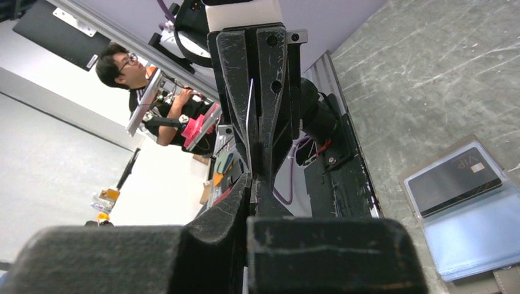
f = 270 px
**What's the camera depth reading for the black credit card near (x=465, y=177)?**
29.2cm

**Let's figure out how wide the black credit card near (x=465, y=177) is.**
5.2cm

